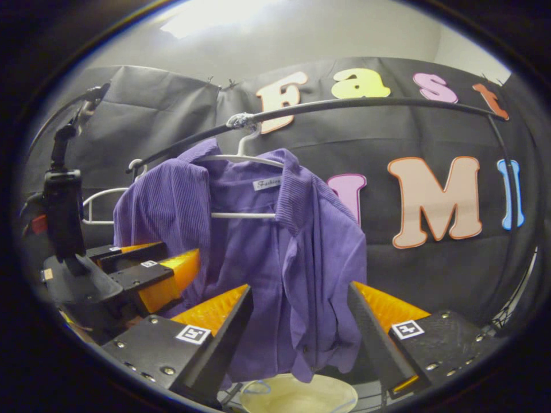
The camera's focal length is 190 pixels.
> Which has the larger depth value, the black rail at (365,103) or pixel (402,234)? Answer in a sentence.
Measured from the camera, the farther of the black rail at (365,103) and pixel (402,234) is pixel (402,234).
